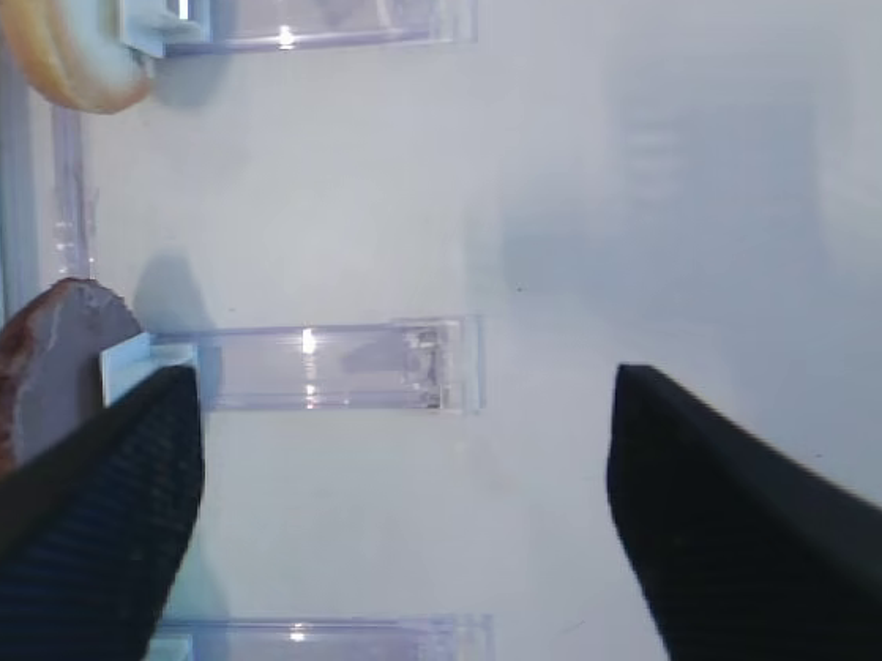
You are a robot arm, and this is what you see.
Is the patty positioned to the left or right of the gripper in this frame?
Left.
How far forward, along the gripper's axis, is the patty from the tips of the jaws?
0.118m.
